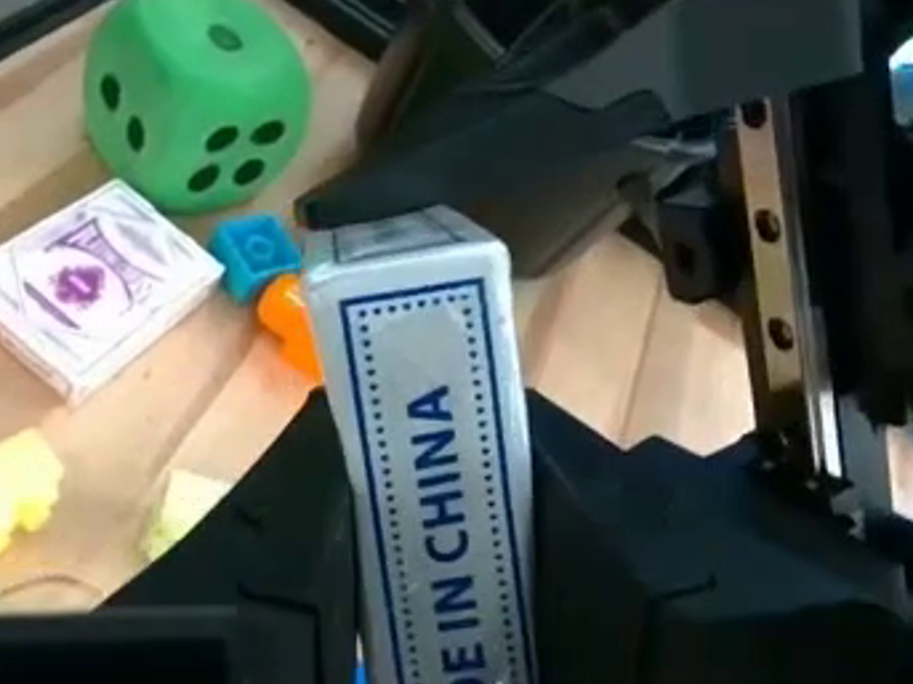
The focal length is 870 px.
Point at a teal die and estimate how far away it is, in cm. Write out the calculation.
Position in the image: (195, 99)
Edges: (83, 97), (310, 97)
Size in pixels = 310 − 83 = 227 px
Physical size ≈ 10.5 cm
Distance = focal length × physical size ÷ size in pixels = 870 × 10.5 ÷ 227 = 40.2 cm
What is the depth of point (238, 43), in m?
0.392
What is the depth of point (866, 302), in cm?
14.1
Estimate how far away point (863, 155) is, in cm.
13.3
